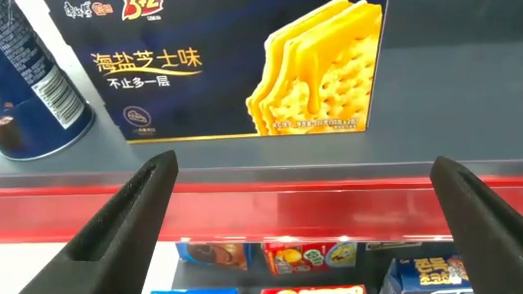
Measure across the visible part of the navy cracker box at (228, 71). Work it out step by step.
Real span ≈ 16.5 cm
Opposite edges: (86, 71), (374, 71)
Apparent span = 374 - 86 = 288 px
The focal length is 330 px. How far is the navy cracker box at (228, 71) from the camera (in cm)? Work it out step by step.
Depth = focal length · real span / apparent span = 330 · 16.5 / 288 = 18.9 cm
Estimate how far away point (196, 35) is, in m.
0.164
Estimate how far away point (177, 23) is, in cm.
16.1
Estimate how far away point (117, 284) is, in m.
0.080
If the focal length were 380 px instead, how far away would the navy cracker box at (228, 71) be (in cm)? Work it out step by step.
Depth = focal length · real span / apparent span = 380 · 16.5 / 288 = 21.8 cm
